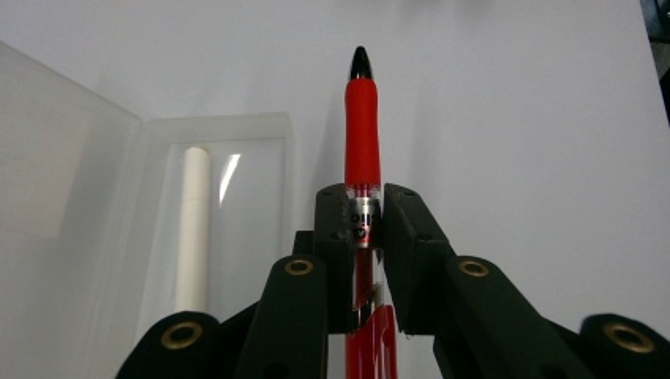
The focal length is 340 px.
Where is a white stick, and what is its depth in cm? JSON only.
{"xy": [193, 220], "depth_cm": 15.6}
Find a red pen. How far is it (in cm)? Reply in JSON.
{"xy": [370, 341], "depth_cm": 8.0}
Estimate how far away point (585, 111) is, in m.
0.174
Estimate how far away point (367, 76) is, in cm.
10.4
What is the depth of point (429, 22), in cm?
20.4
